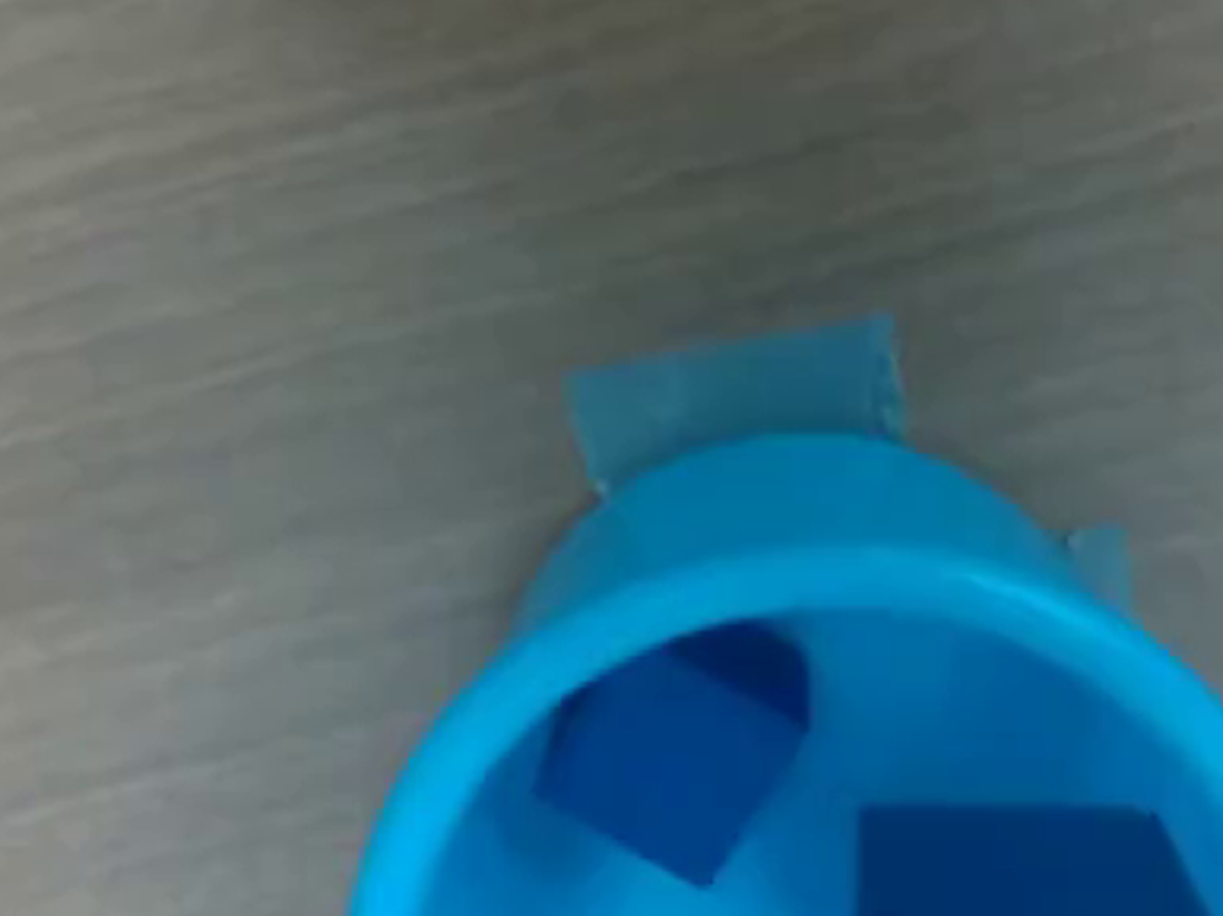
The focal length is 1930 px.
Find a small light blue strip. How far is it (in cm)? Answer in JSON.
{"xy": [647, 413], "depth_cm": 25.8}
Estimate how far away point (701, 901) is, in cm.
27.2
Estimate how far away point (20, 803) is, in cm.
27.7
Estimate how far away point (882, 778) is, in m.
0.267
